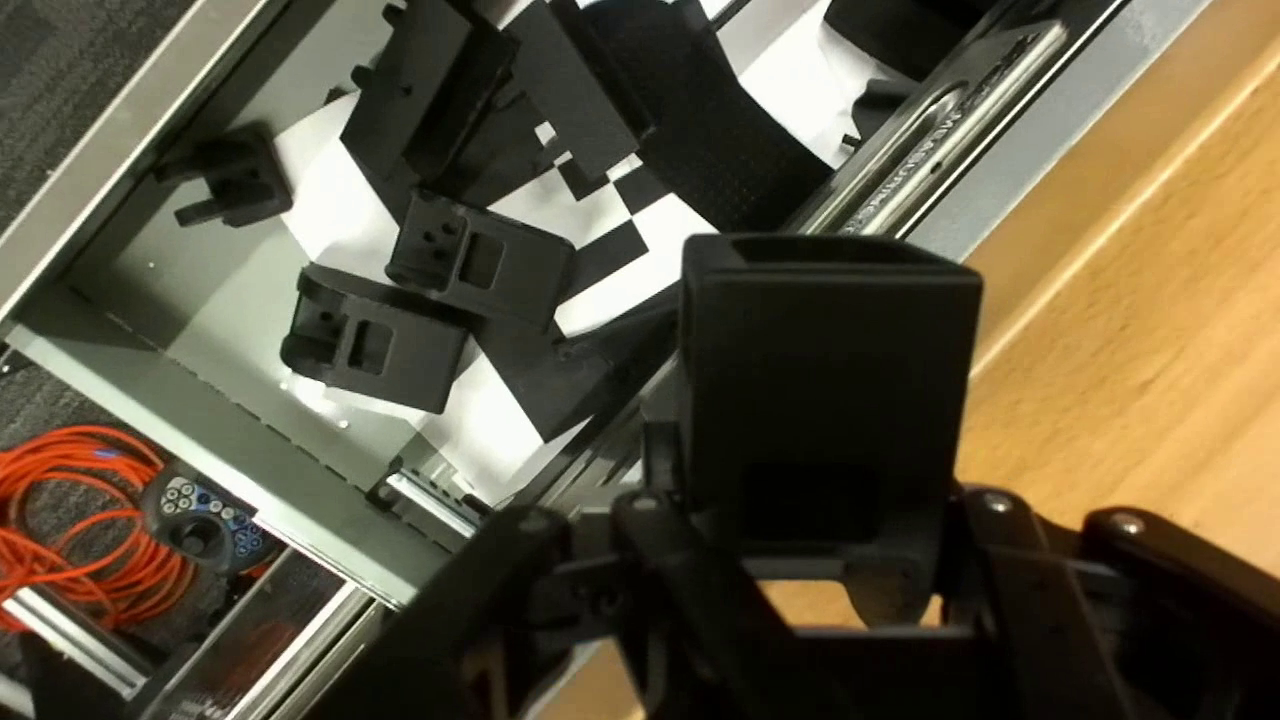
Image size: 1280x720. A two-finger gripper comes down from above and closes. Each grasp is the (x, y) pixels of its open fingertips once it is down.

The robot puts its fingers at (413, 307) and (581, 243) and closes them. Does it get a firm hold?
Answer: No

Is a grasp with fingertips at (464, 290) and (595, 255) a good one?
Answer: No

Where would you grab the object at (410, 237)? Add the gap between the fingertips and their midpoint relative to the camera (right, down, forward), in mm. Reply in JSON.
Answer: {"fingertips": [[528, 354], [532, 183]], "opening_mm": 86, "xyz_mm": [-57, -47, 369]}

